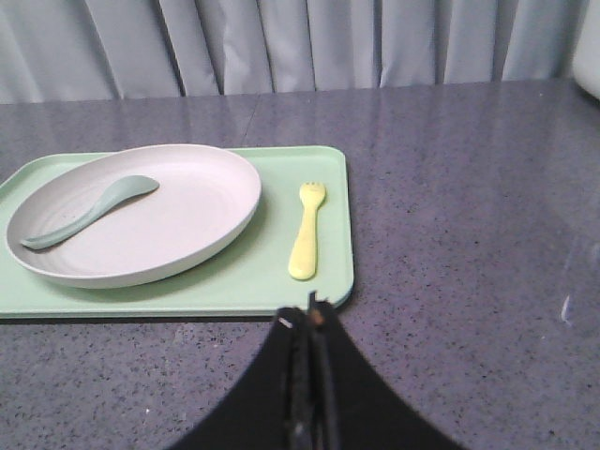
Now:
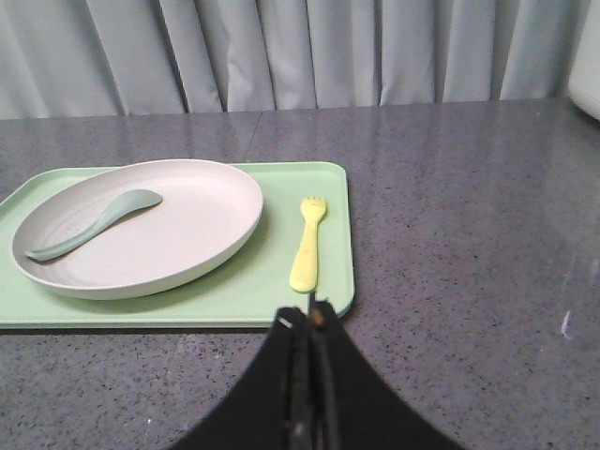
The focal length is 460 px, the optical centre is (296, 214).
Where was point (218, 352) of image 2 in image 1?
[217, 341]
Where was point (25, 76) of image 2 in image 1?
[18, 59]
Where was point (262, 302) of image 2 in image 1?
[261, 290]
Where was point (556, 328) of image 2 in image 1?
[557, 315]
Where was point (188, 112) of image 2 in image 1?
[185, 95]
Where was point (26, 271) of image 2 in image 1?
[21, 260]
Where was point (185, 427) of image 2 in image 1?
[183, 418]
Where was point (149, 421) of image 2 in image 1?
[147, 411]
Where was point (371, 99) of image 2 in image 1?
[371, 81]
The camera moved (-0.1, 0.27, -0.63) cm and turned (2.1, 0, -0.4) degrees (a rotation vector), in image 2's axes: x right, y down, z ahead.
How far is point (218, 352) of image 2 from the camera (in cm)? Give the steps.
In image 1: (217, 341)
Lens distortion: small
With the camera's turn undone = (217, 341) rotated by (-2.1, 0, 0.4) degrees = (215, 359)
Parallax in y = 359 - 352 = 7 px, too small to triangulate
Estimated depth ≈ 32.3 cm
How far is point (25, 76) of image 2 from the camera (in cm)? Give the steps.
In image 1: (18, 59)
Lens distortion: small
With the camera's turn undone = (18, 59) rotated by (-2.1, 0, 0.4) degrees = (22, 76)
Parallax in x = 22 - 25 = -3 px, too small to triangulate
Estimated depth ≈ 76.3 cm
